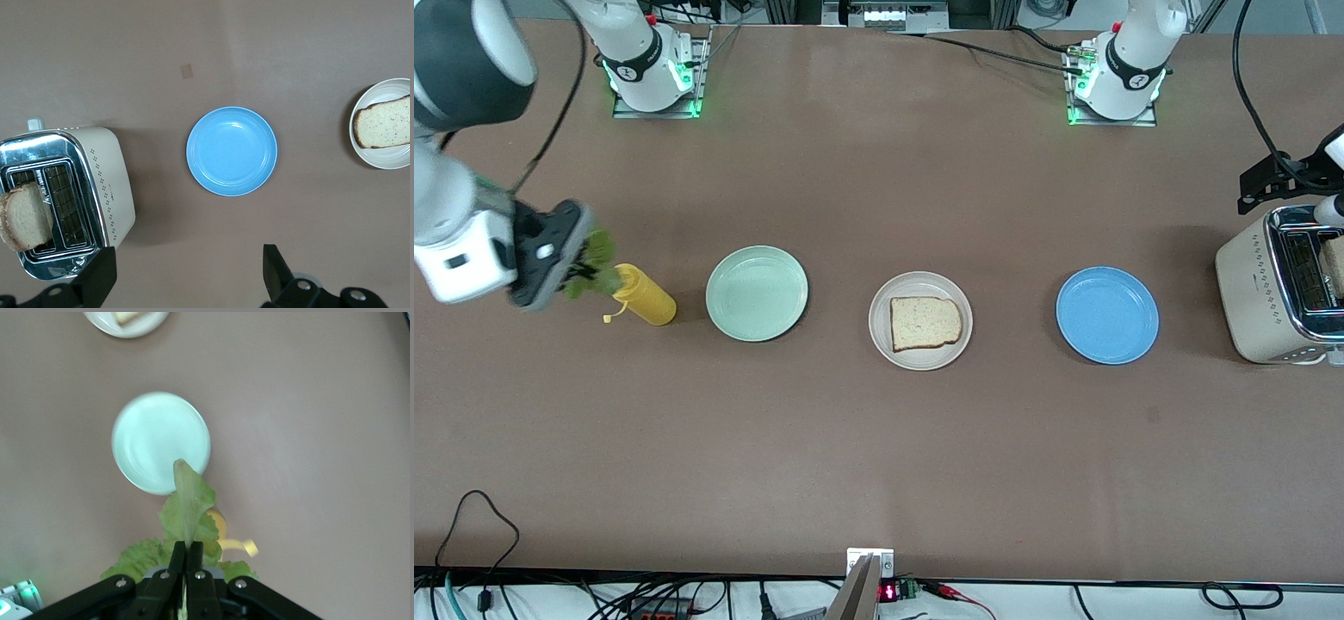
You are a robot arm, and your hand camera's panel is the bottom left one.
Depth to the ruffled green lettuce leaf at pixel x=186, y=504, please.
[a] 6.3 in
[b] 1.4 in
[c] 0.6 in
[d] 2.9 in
a
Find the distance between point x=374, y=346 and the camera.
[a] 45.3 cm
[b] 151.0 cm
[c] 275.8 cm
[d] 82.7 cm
a
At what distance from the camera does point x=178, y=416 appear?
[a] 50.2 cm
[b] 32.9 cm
a
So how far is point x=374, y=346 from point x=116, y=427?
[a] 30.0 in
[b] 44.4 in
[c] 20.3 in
c
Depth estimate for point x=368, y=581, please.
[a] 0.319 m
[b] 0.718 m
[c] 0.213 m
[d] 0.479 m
d
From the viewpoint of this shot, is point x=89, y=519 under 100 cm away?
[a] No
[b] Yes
b
